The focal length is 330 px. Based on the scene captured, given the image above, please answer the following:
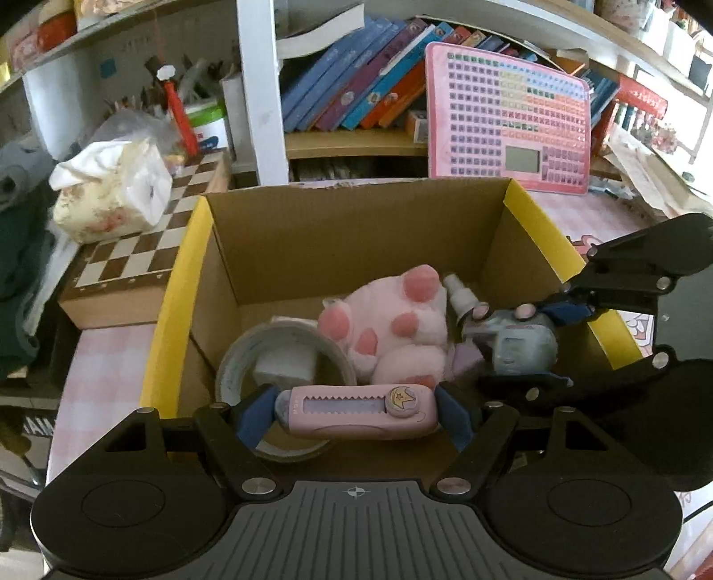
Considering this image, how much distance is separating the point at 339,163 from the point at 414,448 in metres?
0.436

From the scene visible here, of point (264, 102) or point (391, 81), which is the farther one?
point (391, 81)

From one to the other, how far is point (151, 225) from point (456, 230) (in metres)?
0.292

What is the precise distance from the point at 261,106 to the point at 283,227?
23.0 centimetres

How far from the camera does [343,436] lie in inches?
5.28

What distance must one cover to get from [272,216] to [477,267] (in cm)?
18.5

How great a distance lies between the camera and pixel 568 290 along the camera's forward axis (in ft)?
0.499

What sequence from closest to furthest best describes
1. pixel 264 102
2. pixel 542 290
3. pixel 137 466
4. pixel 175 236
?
1. pixel 137 466
2. pixel 542 290
3. pixel 175 236
4. pixel 264 102

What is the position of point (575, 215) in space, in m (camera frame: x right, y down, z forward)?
(0.338, -0.144, 0.424)

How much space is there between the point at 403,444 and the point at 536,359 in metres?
0.108

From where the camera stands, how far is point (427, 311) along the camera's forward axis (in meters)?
0.196

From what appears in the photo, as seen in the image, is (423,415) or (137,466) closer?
(137,466)

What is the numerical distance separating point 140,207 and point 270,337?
20.2 centimetres

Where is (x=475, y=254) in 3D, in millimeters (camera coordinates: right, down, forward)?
(104, -47, 280)

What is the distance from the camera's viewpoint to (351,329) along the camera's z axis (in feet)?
0.679

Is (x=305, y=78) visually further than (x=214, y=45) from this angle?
No

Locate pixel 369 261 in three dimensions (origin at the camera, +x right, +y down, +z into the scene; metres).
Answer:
(0.009, -0.038, 0.271)

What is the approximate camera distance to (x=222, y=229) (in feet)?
0.737

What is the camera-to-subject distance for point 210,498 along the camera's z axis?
0.053 m

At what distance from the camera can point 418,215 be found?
0.242 meters

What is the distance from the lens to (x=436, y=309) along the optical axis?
0.653ft

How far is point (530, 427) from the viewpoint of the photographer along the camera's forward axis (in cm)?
8.4

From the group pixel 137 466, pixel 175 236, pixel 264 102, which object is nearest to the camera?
pixel 137 466
